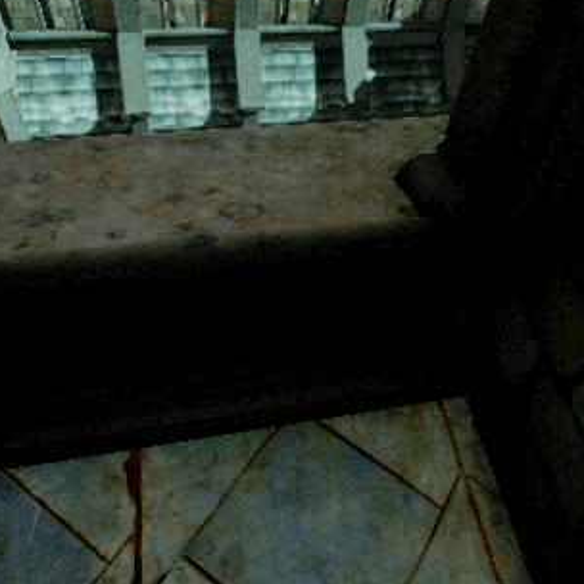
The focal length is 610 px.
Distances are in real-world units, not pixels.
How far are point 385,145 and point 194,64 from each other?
55.2 feet

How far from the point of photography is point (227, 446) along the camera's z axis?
245cm

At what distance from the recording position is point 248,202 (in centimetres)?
194

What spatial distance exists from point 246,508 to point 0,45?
53.6ft

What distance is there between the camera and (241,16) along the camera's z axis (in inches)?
650

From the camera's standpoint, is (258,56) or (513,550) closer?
(513,550)

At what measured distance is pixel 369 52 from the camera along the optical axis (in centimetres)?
1818

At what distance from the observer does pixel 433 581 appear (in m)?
2.24

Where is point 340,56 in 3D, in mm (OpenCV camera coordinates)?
(1513, -7301, 18084)

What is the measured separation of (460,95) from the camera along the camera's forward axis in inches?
67.1

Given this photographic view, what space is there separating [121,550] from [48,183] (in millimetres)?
1258

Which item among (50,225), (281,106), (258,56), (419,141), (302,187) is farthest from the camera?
(281,106)

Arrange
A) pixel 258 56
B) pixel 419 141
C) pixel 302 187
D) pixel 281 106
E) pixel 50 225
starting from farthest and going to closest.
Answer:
1. pixel 281 106
2. pixel 258 56
3. pixel 419 141
4. pixel 302 187
5. pixel 50 225

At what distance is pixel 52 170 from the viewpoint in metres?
2.03

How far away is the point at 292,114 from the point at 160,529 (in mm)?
17336

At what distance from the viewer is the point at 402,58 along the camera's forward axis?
1838 centimetres

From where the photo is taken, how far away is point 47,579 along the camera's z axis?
7.20ft

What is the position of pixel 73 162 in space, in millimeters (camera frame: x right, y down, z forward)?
(-725, -445, 2058)

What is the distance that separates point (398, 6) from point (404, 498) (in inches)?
699

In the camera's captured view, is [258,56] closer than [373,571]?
No

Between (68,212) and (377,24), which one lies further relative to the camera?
(377,24)

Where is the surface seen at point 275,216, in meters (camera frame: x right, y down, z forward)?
(-0.05, -0.25, 1.90)

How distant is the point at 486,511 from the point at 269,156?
5.04ft
